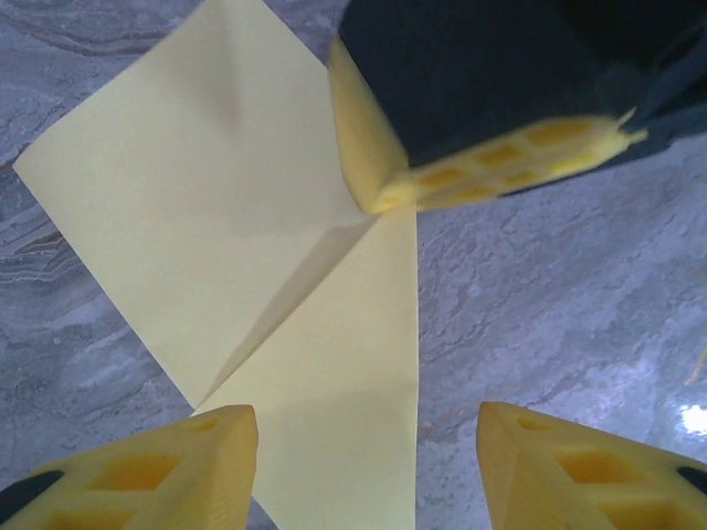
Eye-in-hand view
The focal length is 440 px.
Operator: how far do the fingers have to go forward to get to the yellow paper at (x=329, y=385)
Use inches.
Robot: around 1.8 in
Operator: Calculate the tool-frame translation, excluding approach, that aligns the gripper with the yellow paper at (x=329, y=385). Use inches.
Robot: left 0.5 in and down 1.1 in
